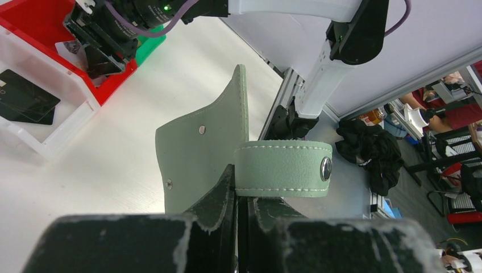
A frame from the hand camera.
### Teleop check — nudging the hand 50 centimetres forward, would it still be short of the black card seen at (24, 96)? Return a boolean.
false

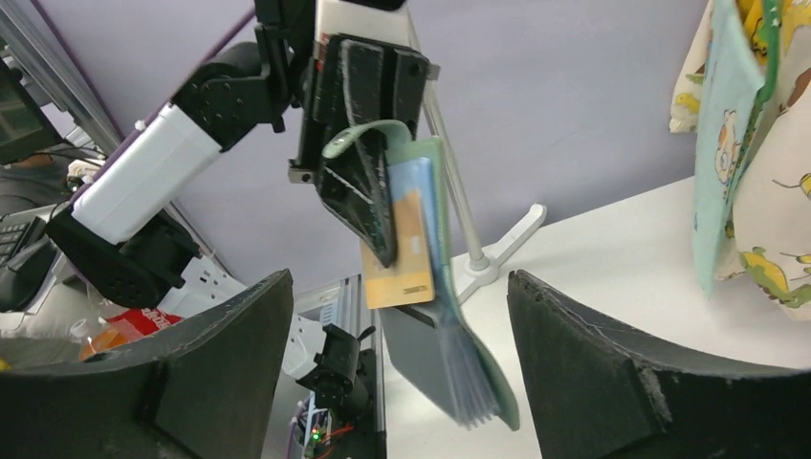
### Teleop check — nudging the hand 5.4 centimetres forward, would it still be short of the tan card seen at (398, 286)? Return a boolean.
false

